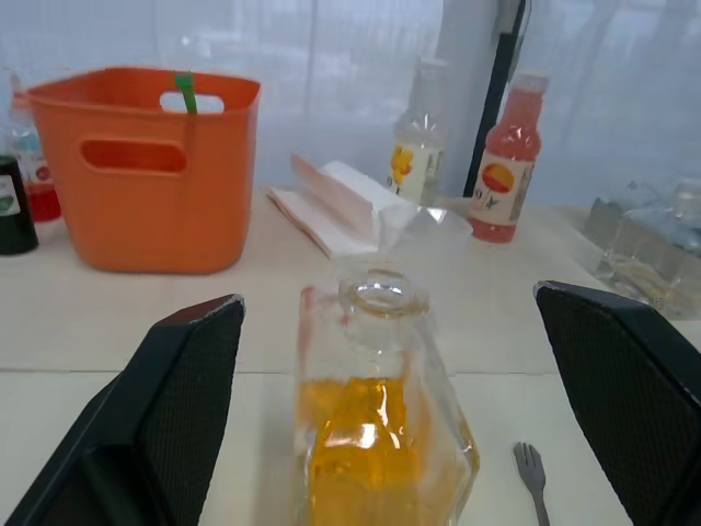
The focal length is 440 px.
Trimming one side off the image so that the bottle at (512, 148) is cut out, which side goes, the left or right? right
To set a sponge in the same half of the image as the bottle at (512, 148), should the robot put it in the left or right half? right
